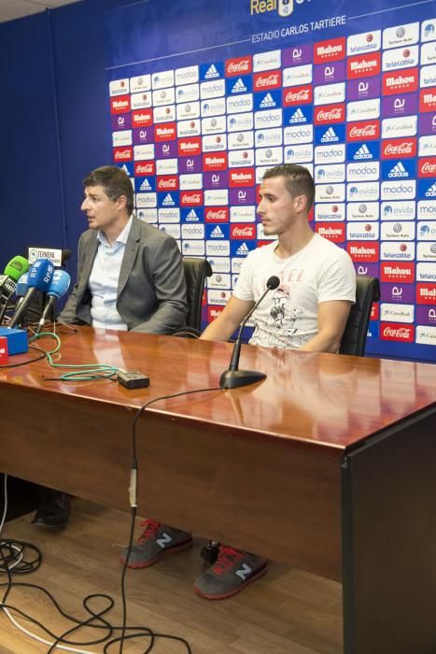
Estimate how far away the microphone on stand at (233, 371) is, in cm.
153.7
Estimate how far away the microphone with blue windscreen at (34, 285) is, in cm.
213.1
